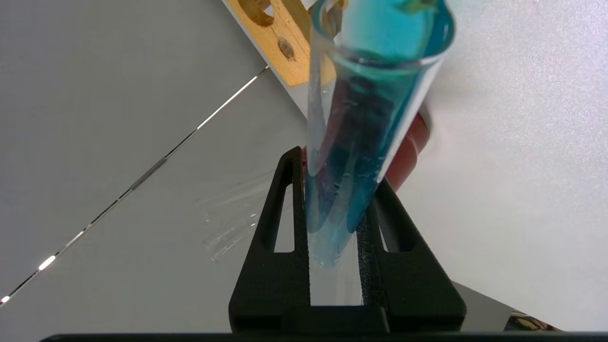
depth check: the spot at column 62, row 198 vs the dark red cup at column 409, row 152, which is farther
spot at column 62, row 198
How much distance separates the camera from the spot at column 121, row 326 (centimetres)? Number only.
31.5
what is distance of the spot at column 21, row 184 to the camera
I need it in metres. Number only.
0.260
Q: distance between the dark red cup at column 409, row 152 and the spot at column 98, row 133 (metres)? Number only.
0.277
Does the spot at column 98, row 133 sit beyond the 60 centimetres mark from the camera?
No
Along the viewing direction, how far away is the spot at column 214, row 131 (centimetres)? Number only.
33.8
